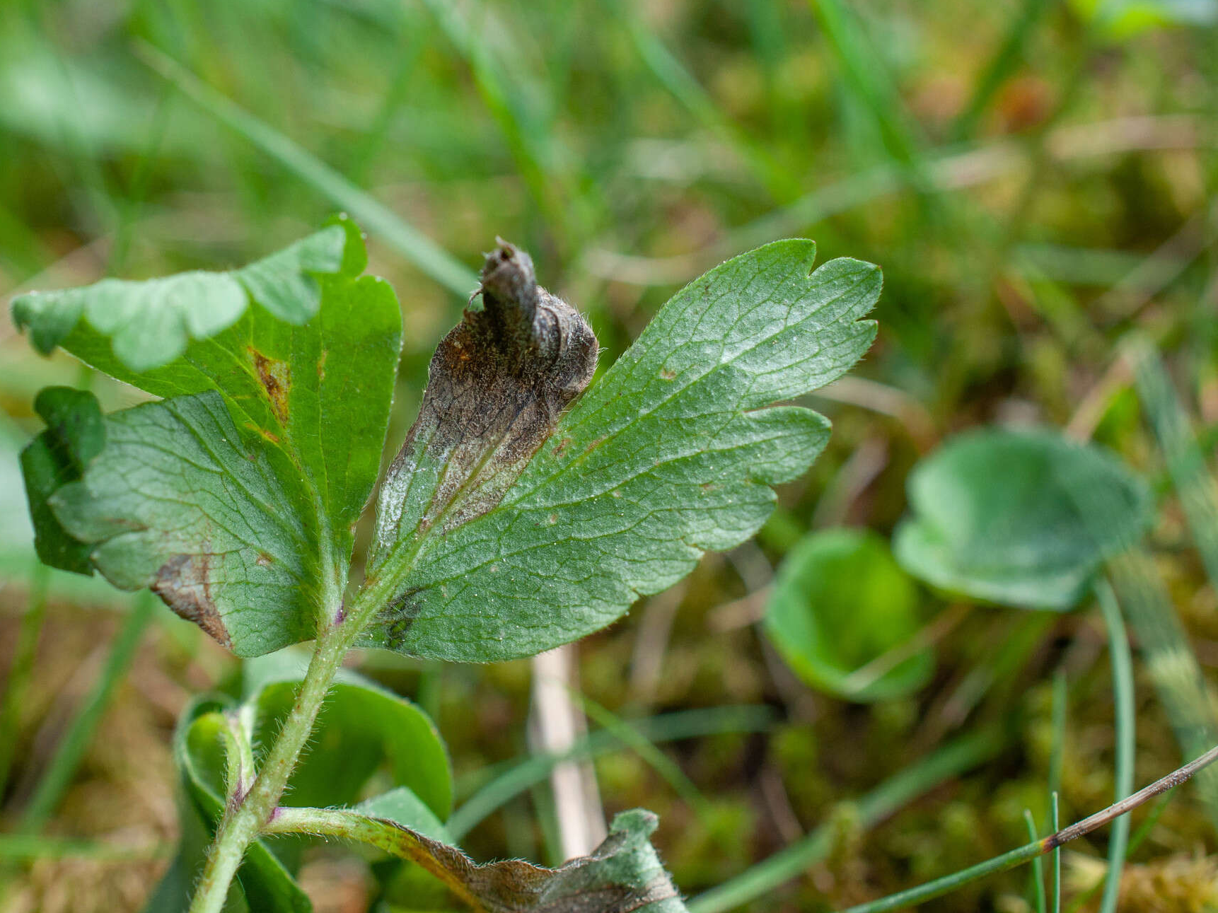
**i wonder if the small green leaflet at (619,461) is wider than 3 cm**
no

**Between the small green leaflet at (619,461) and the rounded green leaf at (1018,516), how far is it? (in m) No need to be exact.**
0.05 m

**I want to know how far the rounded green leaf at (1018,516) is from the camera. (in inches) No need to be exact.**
4 in

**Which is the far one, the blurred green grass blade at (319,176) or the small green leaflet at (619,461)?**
the blurred green grass blade

